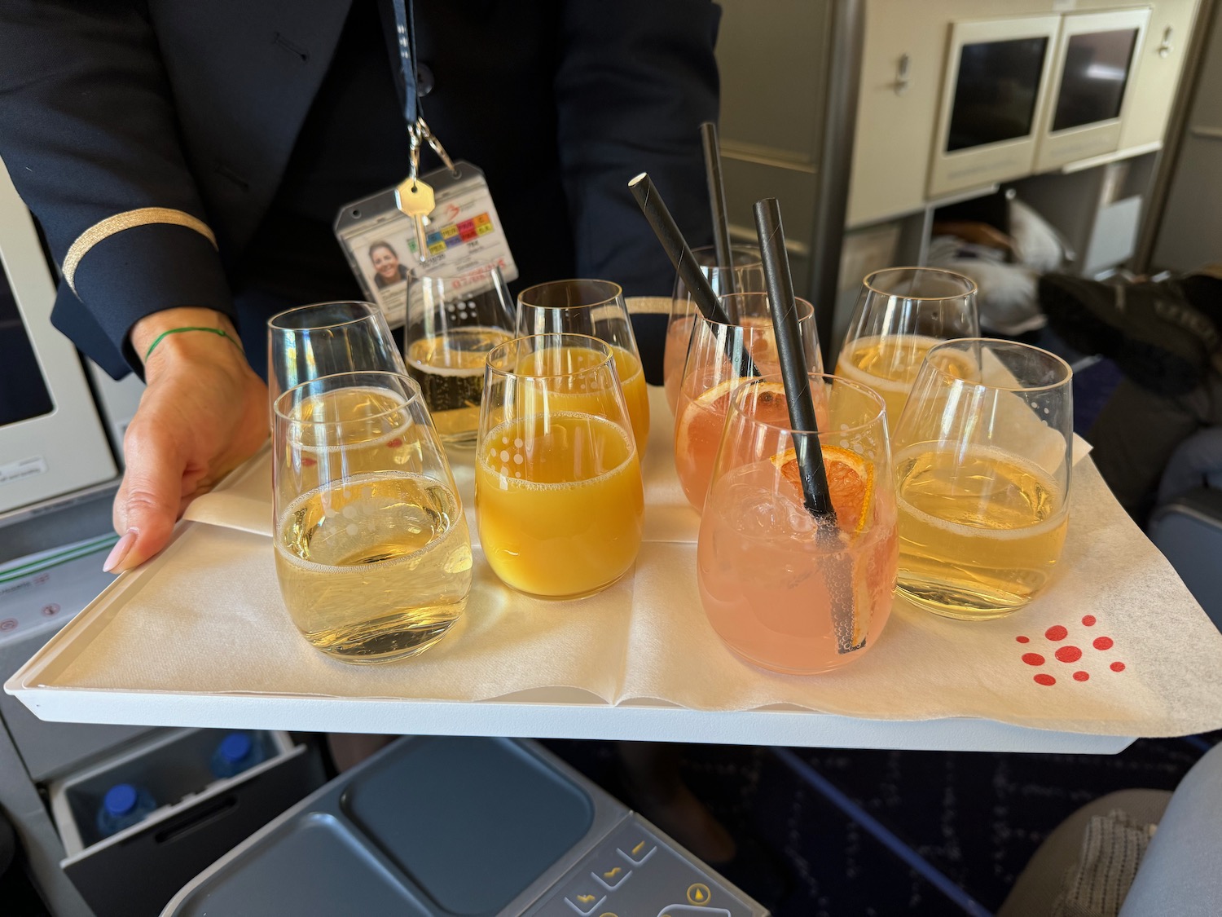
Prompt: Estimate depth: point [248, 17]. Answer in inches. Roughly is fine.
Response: I'd estimate 24 inches.

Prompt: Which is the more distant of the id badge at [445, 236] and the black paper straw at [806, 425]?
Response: The id badge, it's more distant.

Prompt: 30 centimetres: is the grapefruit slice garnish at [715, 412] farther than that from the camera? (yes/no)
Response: yes

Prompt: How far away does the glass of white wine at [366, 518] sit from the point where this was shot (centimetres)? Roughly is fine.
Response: 42 centimetres.

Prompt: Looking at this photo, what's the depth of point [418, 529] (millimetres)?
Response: I'd estimate 416 millimetres.

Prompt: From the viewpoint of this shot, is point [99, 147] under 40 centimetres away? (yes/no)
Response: no

